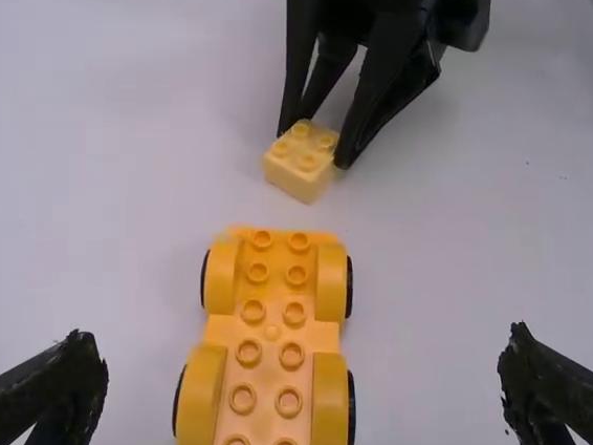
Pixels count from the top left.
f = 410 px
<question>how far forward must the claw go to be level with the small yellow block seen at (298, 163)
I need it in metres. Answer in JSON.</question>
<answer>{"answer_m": 0.125}</answer>
